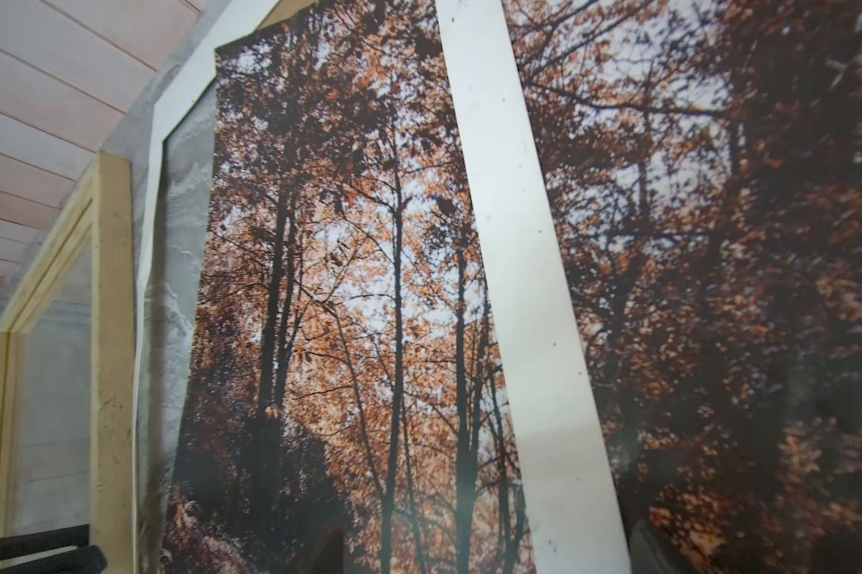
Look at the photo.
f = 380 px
What distance along the pointing axis separates the jaws from the frame rail near 112,347? Roughly is fine.

Approx. 18 centimetres.

Sideways move to line up with the frame rail near 112,347, please. Roughly is fine.

From here, 26 centimetres left.

